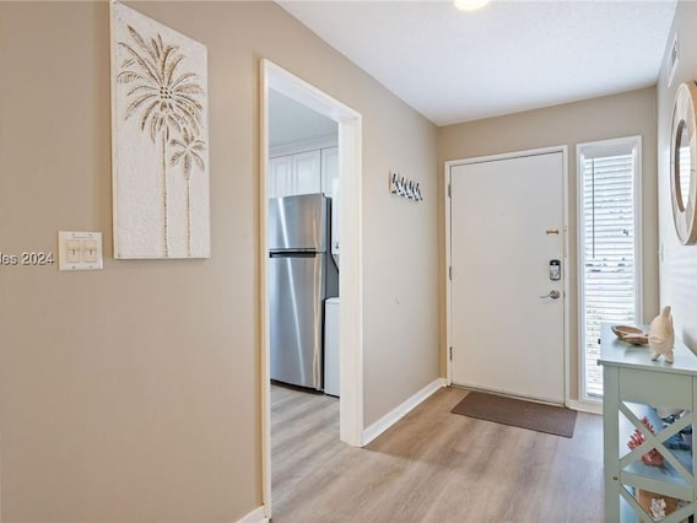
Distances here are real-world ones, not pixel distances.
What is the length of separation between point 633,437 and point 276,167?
3.72 metres

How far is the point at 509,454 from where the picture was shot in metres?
2.47

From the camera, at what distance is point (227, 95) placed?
1713mm

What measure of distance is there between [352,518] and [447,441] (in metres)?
0.99

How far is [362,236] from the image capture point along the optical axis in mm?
2662

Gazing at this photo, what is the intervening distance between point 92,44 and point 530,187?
3.11 metres

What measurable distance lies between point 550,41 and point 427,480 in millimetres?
2533

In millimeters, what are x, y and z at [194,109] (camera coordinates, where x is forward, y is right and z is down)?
(1555, -586, -578)

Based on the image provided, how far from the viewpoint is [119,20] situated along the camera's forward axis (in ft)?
4.32

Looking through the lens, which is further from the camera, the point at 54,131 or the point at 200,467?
the point at 200,467

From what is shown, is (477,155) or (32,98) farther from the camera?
(477,155)

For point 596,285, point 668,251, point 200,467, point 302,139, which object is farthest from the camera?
point 302,139

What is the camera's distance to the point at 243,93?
1789 millimetres

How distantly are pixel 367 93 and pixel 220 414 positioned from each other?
2.15 meters

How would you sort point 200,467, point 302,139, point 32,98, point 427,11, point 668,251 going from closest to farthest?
1. point 32,98
2. point 200,467
3. point 427,11
4. point 668,251
5. point 302,139

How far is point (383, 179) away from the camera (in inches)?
115

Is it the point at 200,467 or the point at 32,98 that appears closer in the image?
the point at 32,98

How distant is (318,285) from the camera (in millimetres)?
3683

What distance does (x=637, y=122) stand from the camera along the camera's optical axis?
9.71ft

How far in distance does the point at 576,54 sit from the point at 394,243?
5.37 feet

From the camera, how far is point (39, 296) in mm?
1154

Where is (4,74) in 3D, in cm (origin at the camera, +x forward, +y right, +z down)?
(109, -92, -50)

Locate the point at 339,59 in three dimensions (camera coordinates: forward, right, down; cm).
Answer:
(244, -5, -121)
